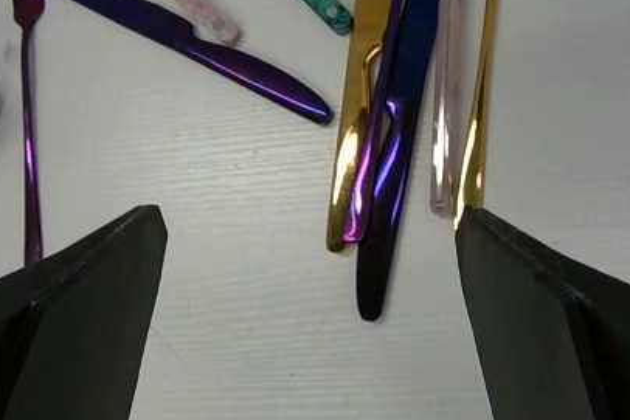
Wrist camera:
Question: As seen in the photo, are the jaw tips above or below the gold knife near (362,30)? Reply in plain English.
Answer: In the photo, the jaw tips are below the gold knife near (362,30).

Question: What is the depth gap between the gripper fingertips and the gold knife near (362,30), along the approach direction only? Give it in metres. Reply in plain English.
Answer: The fingertips would come level with the gold knife near (362,30) after a forward move of 0.158 metres.

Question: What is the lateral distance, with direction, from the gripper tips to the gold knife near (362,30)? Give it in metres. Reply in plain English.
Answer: I need to move sideways to line up with the gold knife near (362,30), and the move is 0.027 metres to the right.

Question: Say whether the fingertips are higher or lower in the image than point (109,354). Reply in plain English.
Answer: In the image, the fingertips appear higher than point (109,354).

